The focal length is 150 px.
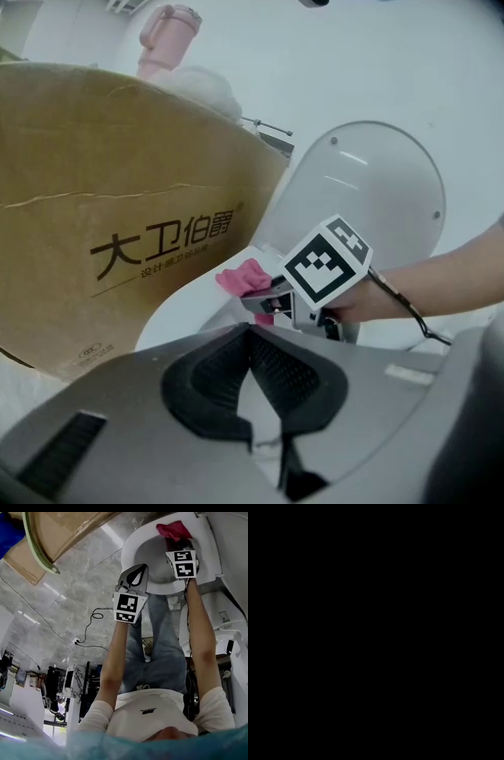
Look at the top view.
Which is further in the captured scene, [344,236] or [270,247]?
[270,247]

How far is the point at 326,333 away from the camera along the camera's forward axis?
0.552ft

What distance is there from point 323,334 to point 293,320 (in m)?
0.04

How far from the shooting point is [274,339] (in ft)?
0.28

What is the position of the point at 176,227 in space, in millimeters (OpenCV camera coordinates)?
(-147, -48, 277)

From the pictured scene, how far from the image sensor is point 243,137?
0.26 meters

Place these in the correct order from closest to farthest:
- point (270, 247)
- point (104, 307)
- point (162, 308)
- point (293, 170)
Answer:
1. point (162, 308)
2. point (104, 307)
3. point (270, 247)
4. point (293, 170)

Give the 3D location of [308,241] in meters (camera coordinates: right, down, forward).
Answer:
(0.056, -0.010, 0.149)

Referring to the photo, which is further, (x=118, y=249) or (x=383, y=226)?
(x=383, y=226)

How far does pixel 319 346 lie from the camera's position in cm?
7.2

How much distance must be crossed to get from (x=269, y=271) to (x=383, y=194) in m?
0.30

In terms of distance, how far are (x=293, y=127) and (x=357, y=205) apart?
1.437 ft

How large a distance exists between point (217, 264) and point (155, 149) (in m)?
0.42

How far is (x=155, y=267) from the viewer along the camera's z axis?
0.28 metres

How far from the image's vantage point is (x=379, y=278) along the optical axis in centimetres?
13.8

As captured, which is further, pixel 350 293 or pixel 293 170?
pixel 293 170

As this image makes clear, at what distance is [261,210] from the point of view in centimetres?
58.7

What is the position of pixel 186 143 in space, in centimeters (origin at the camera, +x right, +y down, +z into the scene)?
(-9.2, -15.6, 18.2)

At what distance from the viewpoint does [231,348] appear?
0.278 feet

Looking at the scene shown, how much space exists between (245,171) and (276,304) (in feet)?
1.02

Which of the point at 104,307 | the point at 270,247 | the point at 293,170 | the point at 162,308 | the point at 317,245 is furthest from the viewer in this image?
the point at 293,170

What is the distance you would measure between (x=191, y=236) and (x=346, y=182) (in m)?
0.36

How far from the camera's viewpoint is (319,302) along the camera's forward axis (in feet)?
0.48
